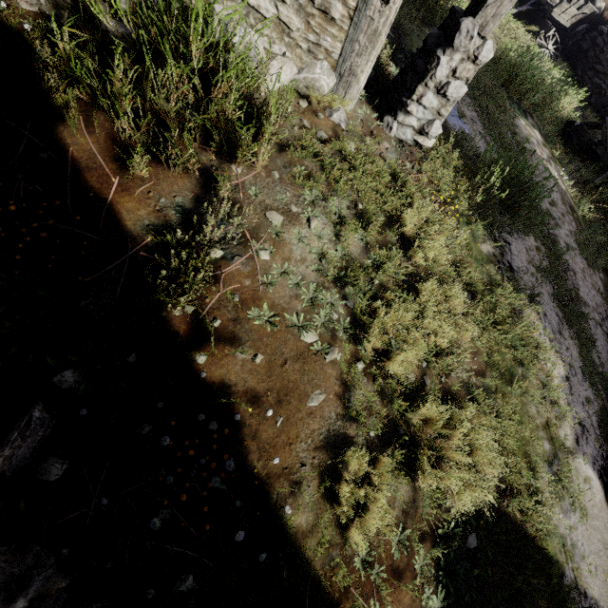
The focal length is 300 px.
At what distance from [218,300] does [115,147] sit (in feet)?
4.90

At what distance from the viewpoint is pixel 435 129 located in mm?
4082

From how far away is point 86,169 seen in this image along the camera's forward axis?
228 cm

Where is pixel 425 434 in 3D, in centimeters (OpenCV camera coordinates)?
(107, 115, 268)

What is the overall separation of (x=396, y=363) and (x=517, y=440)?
172 cm

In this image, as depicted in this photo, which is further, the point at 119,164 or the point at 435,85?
the point at 435,85

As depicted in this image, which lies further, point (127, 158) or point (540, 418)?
point (540, 418)

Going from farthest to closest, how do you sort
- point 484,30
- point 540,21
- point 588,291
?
point 540,21
point 588,291
point 484,30

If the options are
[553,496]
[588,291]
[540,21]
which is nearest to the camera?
[553,496]

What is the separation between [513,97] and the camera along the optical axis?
6742 millimetres

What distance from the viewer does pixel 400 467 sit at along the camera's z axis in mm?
2463

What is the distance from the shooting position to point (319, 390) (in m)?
2.39

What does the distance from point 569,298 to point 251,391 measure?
5294 mm

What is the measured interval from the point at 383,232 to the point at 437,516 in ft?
8.78

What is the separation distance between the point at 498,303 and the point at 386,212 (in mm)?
1839

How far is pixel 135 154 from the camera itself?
88.8 inches

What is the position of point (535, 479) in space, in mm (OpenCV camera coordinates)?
(2259, 1712, 2969)

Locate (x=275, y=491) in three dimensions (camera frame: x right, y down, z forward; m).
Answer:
(-0.19, 1.26, 2.04)

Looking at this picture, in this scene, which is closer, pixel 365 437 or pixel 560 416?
pixel 365 437

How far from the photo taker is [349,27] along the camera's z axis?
10.3 feet

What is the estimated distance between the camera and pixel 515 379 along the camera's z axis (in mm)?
3328

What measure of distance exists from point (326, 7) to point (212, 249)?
8.80 feet

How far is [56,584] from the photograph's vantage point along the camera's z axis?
142 centimetres
